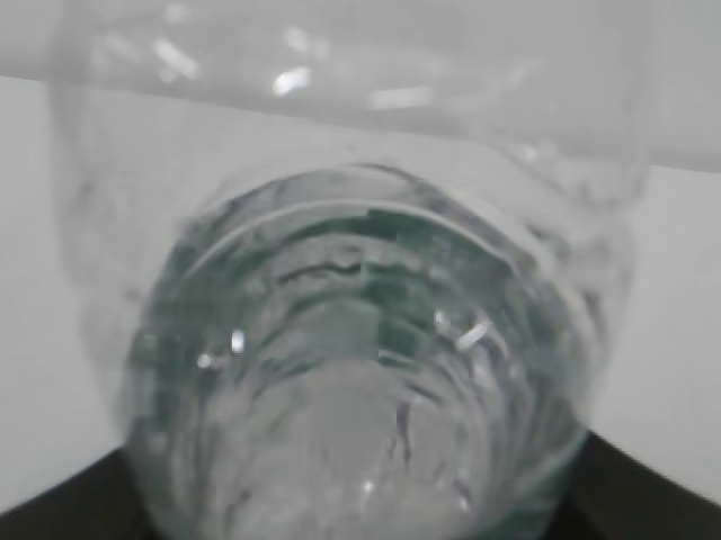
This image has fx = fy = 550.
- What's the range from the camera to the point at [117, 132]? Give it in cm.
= 39.2
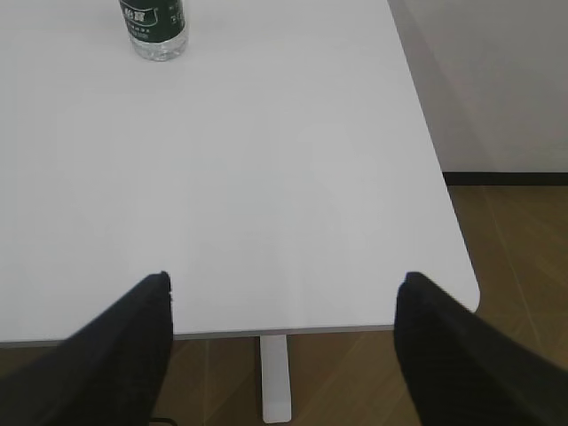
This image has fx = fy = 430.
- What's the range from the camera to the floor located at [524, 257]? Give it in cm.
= 121.2
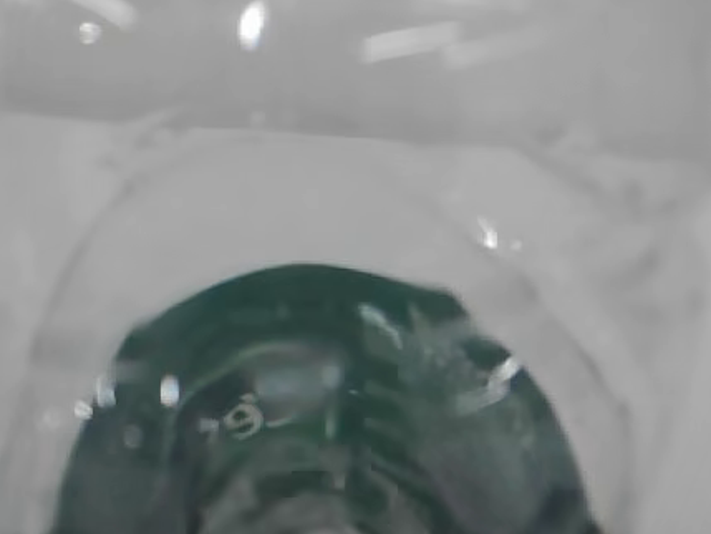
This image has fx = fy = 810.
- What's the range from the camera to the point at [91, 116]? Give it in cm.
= 34.7
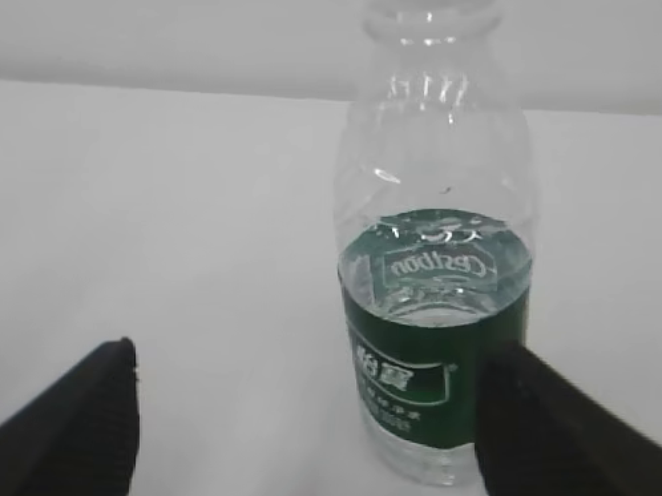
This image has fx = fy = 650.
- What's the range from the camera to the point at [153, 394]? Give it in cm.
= 26.8
